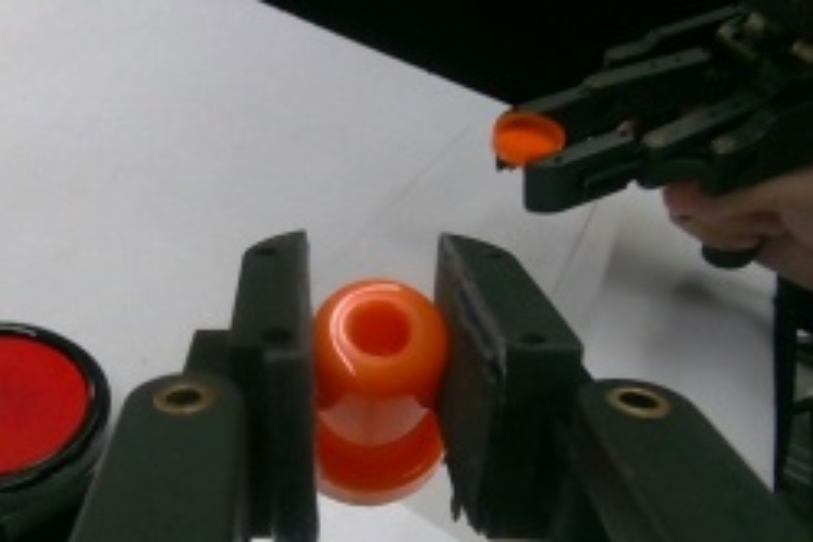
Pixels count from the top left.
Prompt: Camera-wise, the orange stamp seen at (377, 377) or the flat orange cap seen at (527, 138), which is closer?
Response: The orange stamp.

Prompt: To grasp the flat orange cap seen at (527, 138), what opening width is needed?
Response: 2.5 cm.

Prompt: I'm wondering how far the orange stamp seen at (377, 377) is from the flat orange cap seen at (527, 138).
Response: 21.1 cm.

